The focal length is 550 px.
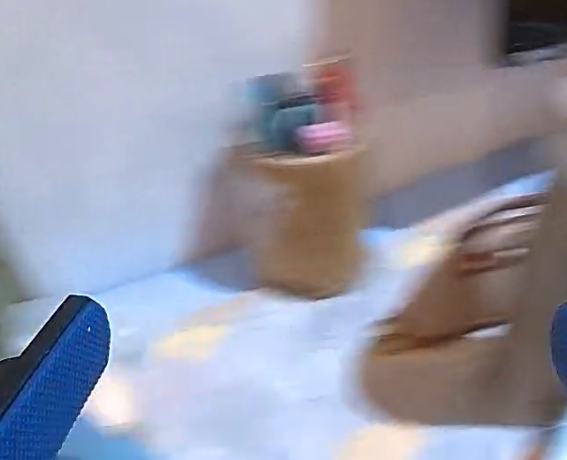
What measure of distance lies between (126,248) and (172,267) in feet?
0.151

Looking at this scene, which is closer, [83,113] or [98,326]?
[98,326]

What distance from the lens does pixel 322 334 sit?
1.211ft

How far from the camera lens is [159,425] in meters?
0.322

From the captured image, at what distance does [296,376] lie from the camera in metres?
0.344

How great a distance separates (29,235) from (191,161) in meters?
0.136

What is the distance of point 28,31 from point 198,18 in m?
0.114

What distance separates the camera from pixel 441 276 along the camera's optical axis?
31.6cm

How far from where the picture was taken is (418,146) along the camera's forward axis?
48.6 cm

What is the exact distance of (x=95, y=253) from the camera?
40.8 cm

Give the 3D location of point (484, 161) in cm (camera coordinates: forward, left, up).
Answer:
(52.6, -20.5, 6.7)

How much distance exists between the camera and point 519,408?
295 millimetres

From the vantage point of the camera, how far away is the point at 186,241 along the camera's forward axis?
438 millimetres

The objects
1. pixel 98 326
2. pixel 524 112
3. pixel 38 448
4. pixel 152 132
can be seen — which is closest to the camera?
pixel 38 448

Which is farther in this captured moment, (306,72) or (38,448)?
(306,72)

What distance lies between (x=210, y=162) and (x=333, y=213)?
0.355 ft

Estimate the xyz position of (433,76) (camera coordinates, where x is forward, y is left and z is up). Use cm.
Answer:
(44.8, -13.1, 13.3)
